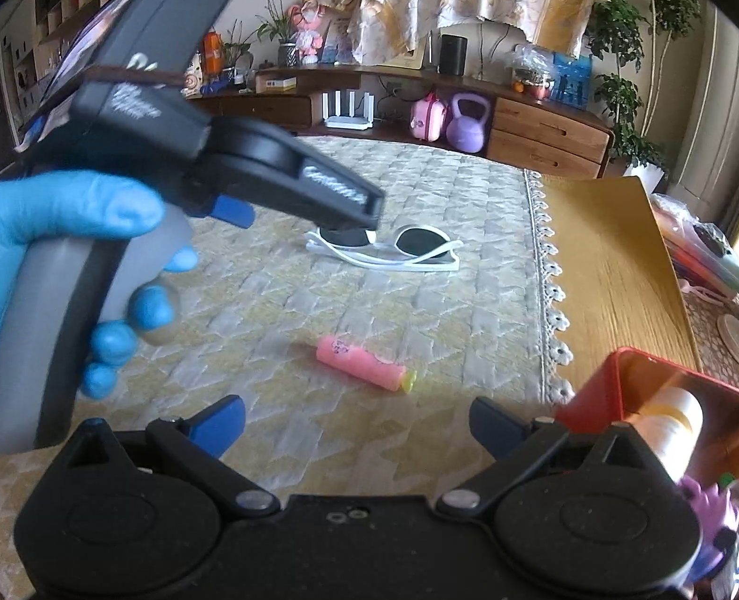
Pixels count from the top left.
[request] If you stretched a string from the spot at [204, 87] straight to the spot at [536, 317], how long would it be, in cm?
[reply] 229.1
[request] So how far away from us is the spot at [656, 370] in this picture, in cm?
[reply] 14.6
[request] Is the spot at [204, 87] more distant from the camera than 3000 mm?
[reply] No.
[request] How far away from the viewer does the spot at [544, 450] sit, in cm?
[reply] 7.0
